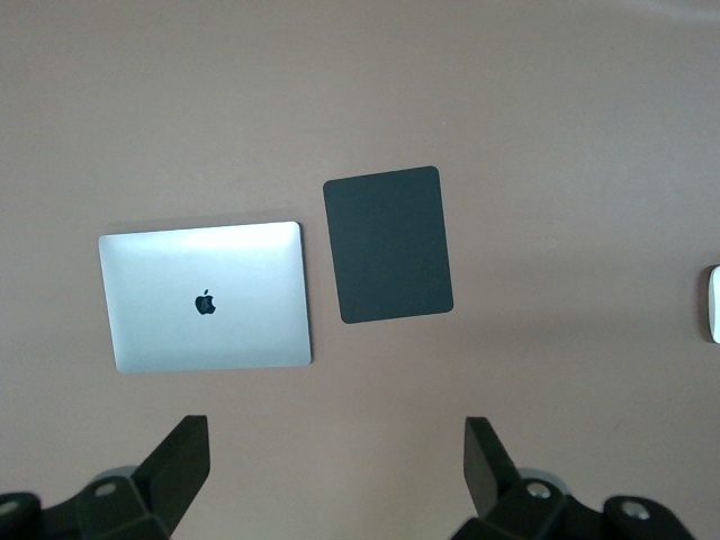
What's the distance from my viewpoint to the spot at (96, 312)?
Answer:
Its depth is about 66.5 cm.
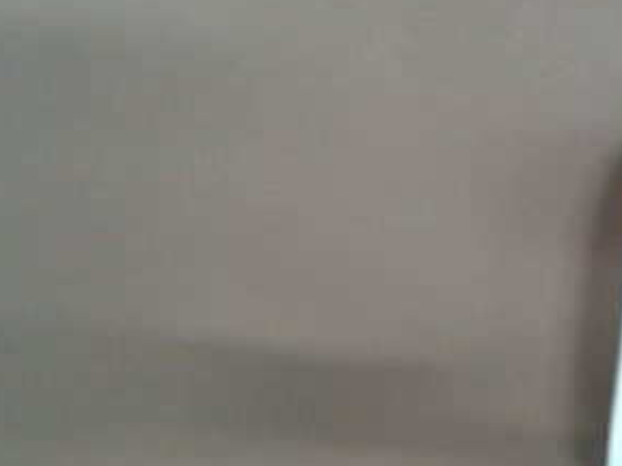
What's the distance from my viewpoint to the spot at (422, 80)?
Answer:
Its depth is about 21.4 cm.
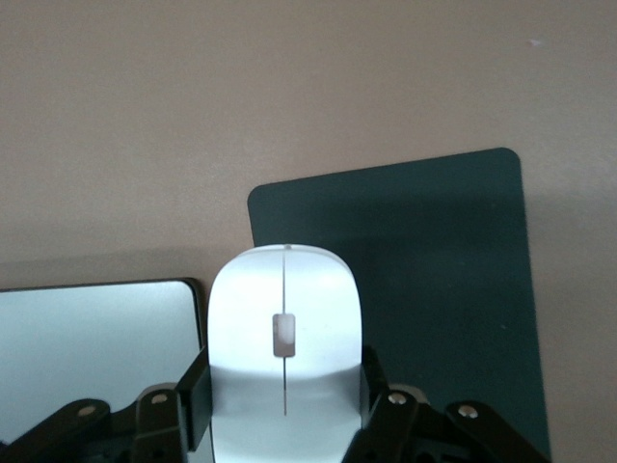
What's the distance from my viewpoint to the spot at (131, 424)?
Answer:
Its depth is about 10.9 cm.
